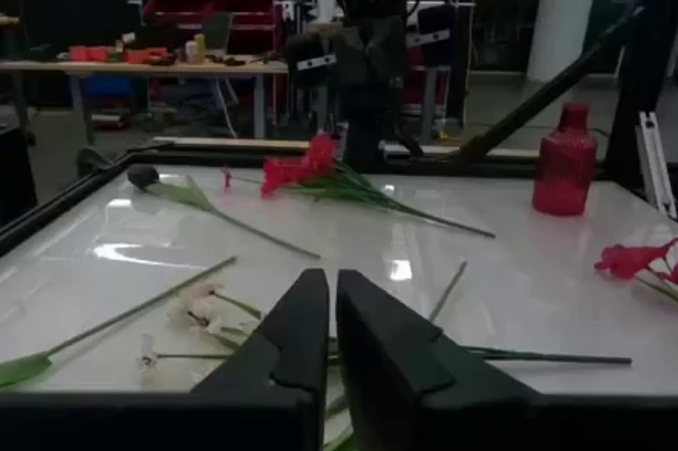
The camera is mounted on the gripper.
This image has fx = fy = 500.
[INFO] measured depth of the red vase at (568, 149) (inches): 22
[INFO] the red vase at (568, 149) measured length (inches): 5
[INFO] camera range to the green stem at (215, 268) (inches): 19
